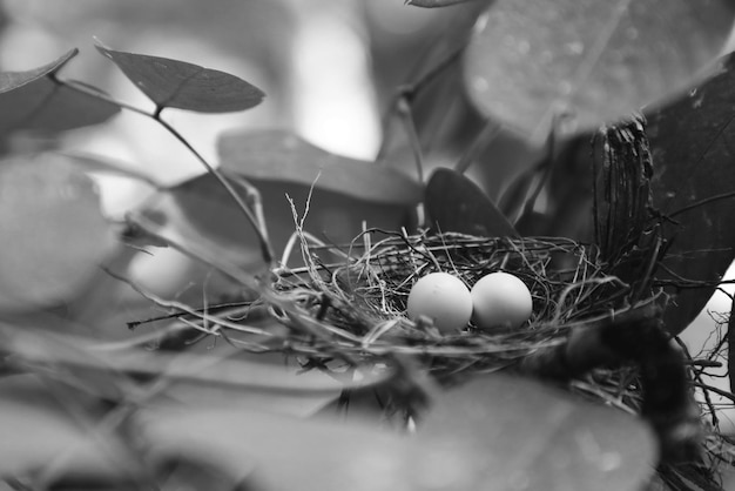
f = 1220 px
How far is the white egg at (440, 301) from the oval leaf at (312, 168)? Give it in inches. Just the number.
4.4
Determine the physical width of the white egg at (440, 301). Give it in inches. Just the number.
0.8
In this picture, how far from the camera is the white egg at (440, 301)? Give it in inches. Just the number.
15.7
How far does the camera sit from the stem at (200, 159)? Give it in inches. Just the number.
17.4
